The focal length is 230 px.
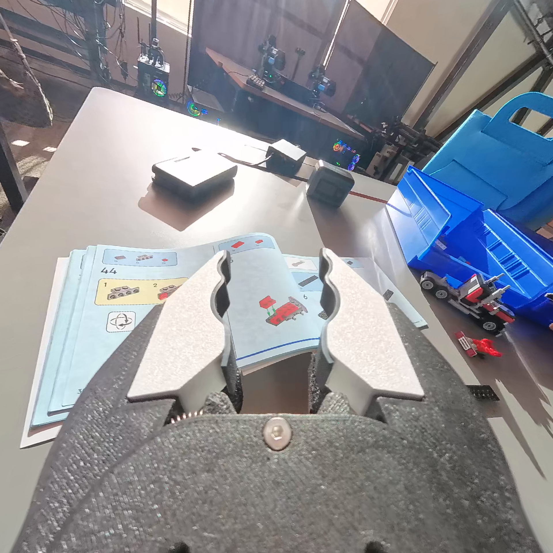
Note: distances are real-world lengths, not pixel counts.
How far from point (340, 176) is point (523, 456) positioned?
1.385 feet

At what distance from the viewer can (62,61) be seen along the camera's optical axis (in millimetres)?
2475

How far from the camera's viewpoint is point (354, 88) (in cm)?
353.1

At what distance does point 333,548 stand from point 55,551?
0.04m

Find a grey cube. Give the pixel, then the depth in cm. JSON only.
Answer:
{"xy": [329, 185], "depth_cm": 43.1}

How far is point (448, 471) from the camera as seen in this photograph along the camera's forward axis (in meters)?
0.05

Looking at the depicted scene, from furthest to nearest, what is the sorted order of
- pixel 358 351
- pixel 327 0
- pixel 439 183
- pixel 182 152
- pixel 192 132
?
pixel 327 0
pixel 439 183
pixel 192 132
pixel 182 152
pixel 358 351

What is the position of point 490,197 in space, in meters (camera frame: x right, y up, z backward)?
(0.572, 0.212, -0.621)

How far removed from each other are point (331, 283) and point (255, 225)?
226mm

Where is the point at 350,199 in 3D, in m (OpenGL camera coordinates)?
(0.172, 0.180, -0.539)

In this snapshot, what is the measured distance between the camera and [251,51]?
2771mm

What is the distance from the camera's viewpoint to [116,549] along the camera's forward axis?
0.04 m

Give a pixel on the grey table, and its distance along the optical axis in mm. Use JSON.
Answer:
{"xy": [104, 179], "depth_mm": 257}

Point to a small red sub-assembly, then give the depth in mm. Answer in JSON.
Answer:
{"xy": [482, 347], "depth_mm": 299}

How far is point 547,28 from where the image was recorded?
3830 millimetres

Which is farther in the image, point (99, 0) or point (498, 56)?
point (498, 56)

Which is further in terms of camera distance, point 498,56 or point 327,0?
point 498,56

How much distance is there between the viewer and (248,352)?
16.5cm

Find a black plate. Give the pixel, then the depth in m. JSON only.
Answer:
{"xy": [484, 393], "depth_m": 0.250}

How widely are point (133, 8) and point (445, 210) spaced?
3.72 metres

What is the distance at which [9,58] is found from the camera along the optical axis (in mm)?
2168

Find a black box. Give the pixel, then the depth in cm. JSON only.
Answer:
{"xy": [285, 155], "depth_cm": 48.9}

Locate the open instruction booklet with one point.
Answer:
(149,299)
